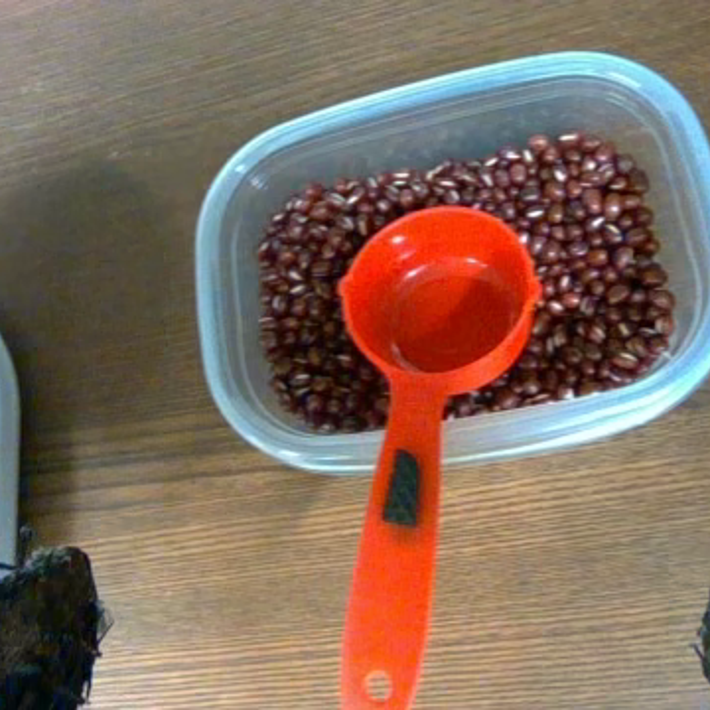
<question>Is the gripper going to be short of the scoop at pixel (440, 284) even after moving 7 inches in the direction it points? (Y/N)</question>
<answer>N</answer>
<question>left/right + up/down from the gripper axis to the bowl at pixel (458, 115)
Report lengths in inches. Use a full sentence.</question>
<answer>It's 0.6 inches right and 2.2 inches up in the gripper's frame.</answer>
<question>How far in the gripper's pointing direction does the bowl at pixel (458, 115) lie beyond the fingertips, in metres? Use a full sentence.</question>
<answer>Counting only the direction the gripper points, the bowl at pixel (458, 115) is ahead of the jaw tips by 0.151 metres.</answer>
